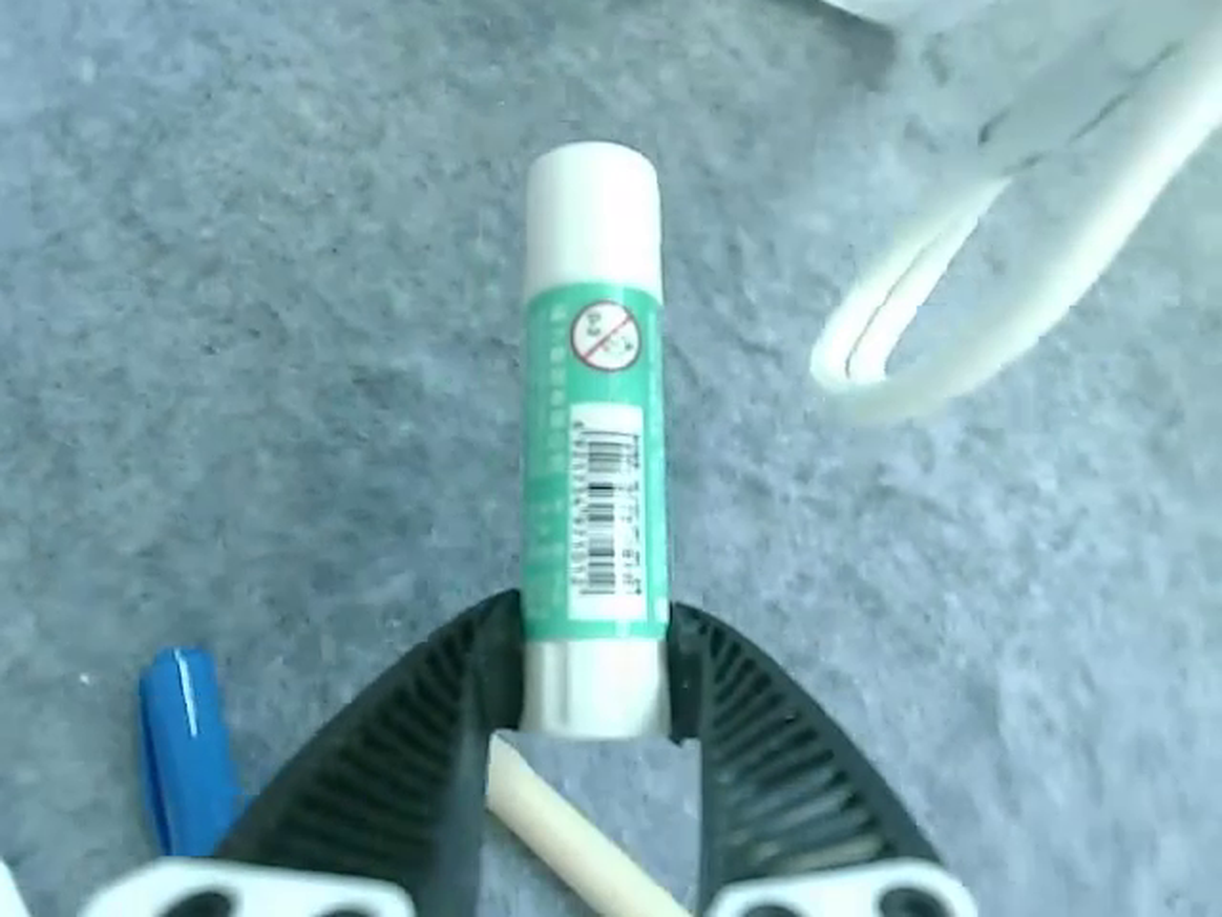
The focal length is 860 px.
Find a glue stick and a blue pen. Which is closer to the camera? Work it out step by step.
Glue stick: pixel (596, 593), depth: about 11.7 cm
Blue pen: pixel (188, 774), depth: about 15.1 cm
Compare the depths: 11.7 < 15.1
Answer: glue stick
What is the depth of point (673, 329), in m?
0.192
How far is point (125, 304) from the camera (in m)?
0.178
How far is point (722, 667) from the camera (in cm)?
11.2
